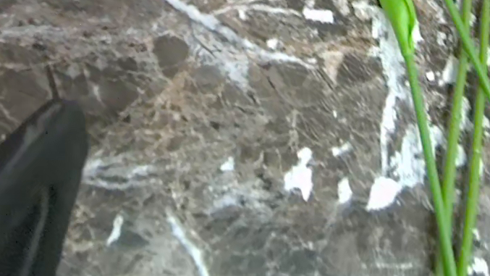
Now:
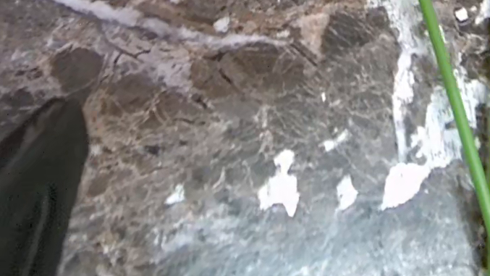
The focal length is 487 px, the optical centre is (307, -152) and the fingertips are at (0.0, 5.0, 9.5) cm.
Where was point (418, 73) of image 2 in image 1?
[399, 112]
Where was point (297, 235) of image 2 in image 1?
[308, 215]
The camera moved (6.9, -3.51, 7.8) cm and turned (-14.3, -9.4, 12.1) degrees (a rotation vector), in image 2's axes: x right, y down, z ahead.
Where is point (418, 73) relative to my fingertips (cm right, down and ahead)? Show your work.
Same point in image 1: (399, 112)
Lens distortion: small
With the camera's turn undone = (399, 112) rotated by (14.3, 9.4, -12.1) degrees = (512, -51)
Parallax in y = -51 - 73 = -124 px
Pixels from centre = -51 - (-152) = 101 px
Depth = (focal length * move down - pixels from centre * move ahead) / parallax = (487 * (-3.51) - 101 * 7.8) / (-124) = (-1709.37 - 787.8) / (-124) = -2497.17 / (-124) = 20.1 cm
Right of the camera ~ 4.6 cm
Down from the camera ~ 8.8 cm
Offset = (right, down, depth) - fingertips = (4.6, 8.8, 20.1) - (0.0, 5.0, 9.5) = (4.6, 3.8, 10.6) cm
Would the fingertips close on that exact spot? no
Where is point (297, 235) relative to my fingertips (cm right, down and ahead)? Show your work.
Same point in image 1: (308, 215)
Lens distortion: small
With the camera's turn undone = (308, 215) rotated by (14.3, 9.4, -12.1) degrees = (440, 43)
Parallax in y = 43 - 235 = -192 px
Pixels from centre = 43 - (-152) = 195 px
Depth = (focal length * move down - pixels from centre * move ahead) / parallax = (487 * (-3.51) - 195 * 7.8) / (-192) = (-1709.37 - 1521) / (-192) = -3230.37 / (-192) = 16.8 cm
Right of the camera ~ -0.3 cm
Down from the camera ~ 12.5 cm
Offset = (right, down, depth) - fingertips = (-0.3, 12.5, 16.8) - (0.0, 5.0, 9.5) = (-0.3, 7.5, 7.3) cm
Would the fingertips close on that exact spot? no
